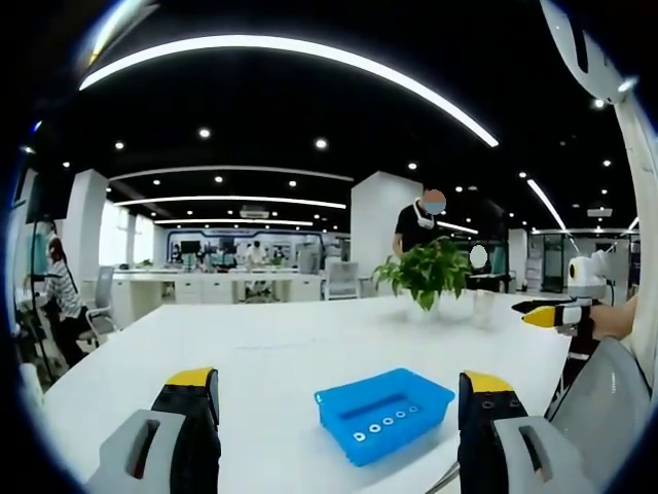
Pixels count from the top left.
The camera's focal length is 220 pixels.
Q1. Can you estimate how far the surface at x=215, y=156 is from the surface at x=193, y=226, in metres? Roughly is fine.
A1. 3.1 m

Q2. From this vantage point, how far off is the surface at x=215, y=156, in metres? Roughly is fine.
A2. 2.8 m

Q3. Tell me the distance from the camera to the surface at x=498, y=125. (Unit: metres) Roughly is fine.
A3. 1.6 m

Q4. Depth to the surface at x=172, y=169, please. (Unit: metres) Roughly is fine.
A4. 2.7 m

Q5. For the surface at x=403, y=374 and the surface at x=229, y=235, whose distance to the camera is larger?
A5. the surface at x=229, y=235

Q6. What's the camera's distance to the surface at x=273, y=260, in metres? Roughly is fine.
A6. 5.2 m

